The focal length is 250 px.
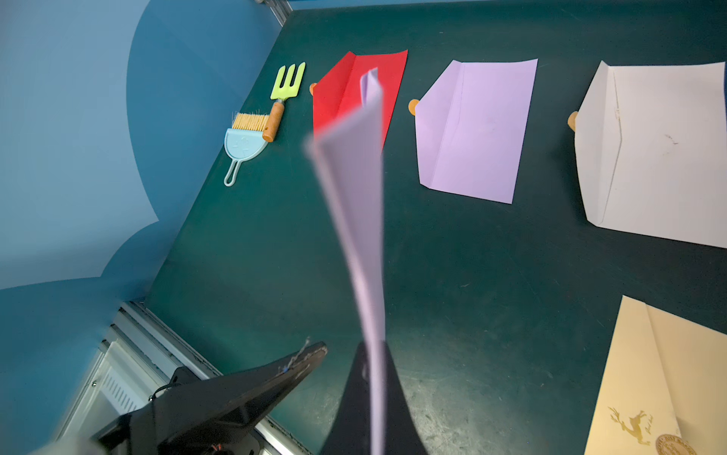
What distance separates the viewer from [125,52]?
1.409 feet

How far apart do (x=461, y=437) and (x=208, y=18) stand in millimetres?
772

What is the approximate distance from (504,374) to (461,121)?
32.8cm

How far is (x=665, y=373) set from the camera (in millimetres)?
254

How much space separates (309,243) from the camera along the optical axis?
0.428m

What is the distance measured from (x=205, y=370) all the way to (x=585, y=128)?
0.640m

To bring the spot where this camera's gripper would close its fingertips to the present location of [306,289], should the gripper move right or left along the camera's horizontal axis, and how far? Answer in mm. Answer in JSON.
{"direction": "left", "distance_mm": 93}

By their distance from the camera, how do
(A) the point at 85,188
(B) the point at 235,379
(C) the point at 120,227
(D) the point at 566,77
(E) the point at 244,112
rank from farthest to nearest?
(E) the point at 244,112, (C) the point at 120,227, (A) the point at 85,188, (D) the point at 566,77, (B) the point at 235,379

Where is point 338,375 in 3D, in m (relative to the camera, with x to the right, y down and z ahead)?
(-0.035, 0.208, 0.351)

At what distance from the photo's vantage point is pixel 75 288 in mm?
453

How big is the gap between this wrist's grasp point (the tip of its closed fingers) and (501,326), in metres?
0.281

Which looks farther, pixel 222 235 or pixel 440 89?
pixel 222 235

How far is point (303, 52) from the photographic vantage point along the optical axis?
591mm

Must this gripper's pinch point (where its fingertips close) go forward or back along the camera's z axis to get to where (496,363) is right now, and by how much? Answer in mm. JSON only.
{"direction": "forward", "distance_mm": 203}

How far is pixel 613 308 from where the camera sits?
28.1cm

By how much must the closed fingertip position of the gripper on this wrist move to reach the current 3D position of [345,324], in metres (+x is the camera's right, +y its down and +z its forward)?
(-0.027, 0.099, 0.274)

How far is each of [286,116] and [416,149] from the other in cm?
29.5

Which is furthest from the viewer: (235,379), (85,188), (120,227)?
(120,227)

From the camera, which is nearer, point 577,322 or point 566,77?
point 577,322

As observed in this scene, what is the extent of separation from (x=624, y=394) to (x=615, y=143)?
0.270m

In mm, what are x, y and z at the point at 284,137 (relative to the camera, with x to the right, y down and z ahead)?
(-163, -144, 525)

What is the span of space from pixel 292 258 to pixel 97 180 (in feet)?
1.189

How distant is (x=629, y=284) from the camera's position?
28.3 centimetres

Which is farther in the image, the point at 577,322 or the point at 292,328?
the point at 292,328

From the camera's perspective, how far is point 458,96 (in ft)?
1.372

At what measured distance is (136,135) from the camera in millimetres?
468

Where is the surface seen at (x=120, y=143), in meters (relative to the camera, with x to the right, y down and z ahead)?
(-0.434, -0.114, 0.454)
